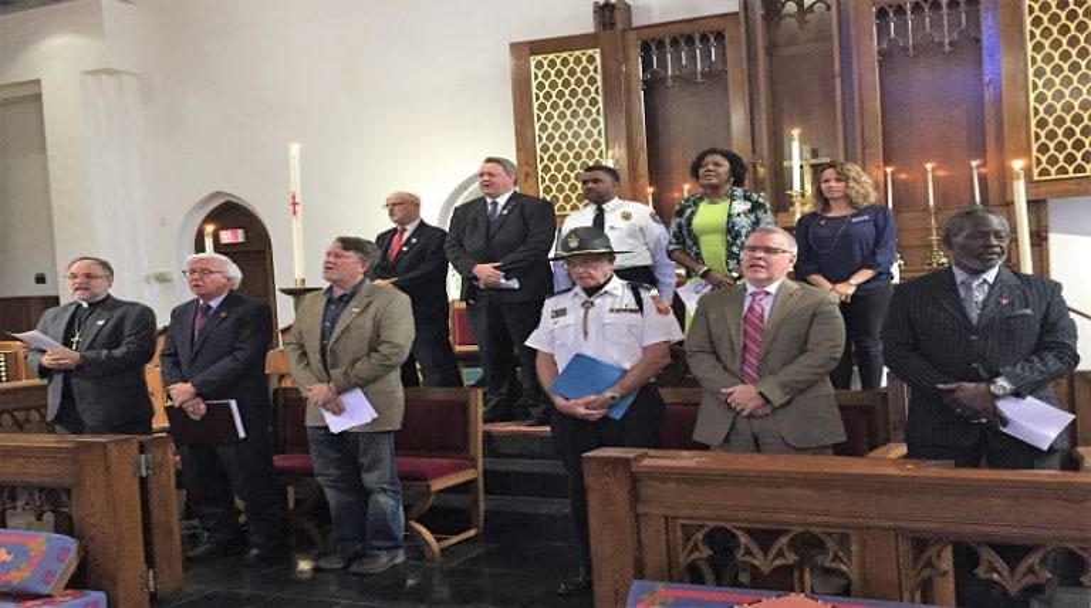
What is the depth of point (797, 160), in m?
5.59
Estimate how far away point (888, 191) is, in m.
7.01
